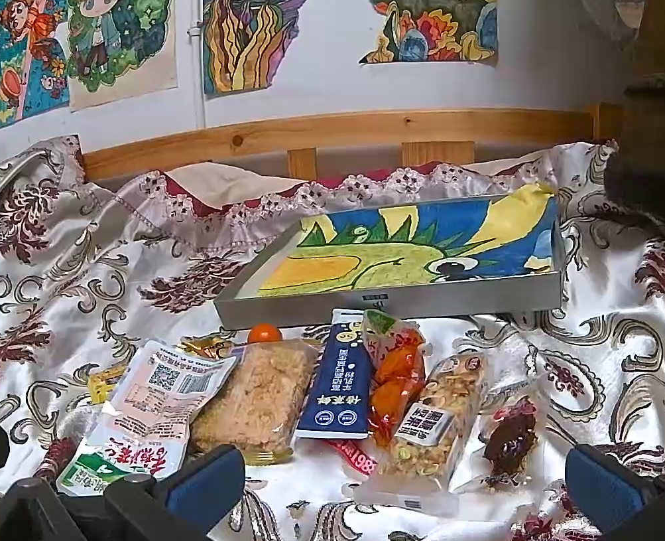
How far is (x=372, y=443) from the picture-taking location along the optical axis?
29.8cm

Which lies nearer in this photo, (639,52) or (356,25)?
(639,52)

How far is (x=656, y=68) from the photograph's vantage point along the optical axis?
1.166ft

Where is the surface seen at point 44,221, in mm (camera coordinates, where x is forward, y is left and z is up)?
(673, 447, 87)

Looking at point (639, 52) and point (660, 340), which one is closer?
point (660, 340)

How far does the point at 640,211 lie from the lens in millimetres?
417

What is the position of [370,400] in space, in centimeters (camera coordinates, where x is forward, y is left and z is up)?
(32.0, -2.4, -8.6)

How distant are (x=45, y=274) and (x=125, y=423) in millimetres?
430

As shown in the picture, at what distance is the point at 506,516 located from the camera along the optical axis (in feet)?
0.699

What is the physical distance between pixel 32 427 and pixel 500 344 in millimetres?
391

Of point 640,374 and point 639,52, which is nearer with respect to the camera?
point 640,374

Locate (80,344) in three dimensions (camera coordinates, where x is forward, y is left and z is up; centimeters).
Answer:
(49.7, 28.3, -7.3)

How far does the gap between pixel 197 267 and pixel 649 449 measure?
2.066 feet

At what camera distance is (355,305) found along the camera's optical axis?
1.502 ft

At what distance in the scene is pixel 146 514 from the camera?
73mm

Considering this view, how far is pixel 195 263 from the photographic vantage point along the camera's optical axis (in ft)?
2.437

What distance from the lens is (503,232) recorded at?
582 millimetres

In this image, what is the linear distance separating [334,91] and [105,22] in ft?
1.658

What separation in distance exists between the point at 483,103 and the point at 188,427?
72.5 centimetres

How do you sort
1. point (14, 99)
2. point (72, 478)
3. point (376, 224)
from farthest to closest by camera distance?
point (14, 99) → point (376, 224) → point (72, 478)

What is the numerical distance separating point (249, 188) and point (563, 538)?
0.697 meters

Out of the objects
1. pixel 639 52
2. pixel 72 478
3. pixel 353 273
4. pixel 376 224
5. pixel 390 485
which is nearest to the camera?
pixel 390 485

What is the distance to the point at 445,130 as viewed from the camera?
770 millimetres
